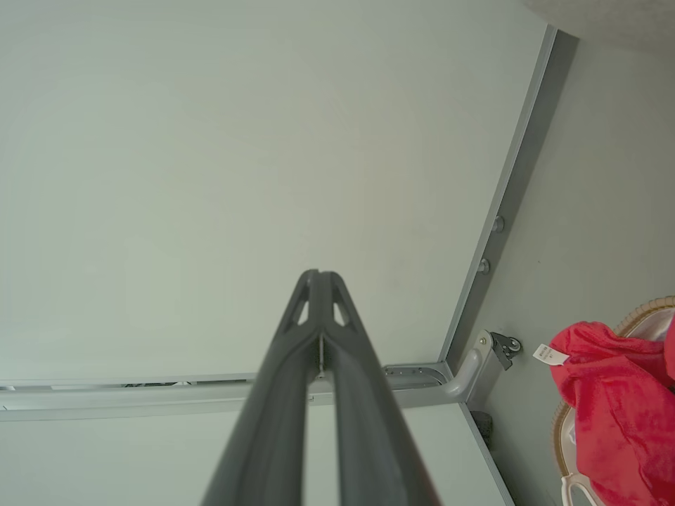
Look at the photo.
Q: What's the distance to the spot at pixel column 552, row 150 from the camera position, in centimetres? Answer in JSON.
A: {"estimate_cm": 65.2}
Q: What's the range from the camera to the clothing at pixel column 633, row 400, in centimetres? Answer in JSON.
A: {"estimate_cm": 34.7}
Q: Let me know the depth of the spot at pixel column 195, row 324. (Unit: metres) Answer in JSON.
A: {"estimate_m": 0.759}
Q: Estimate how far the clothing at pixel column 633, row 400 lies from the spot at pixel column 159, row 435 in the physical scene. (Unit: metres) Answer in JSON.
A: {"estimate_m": 0.784}
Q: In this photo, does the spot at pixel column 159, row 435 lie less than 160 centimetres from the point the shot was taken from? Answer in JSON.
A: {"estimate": true}
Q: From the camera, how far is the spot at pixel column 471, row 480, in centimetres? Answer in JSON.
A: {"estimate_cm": 68.7}
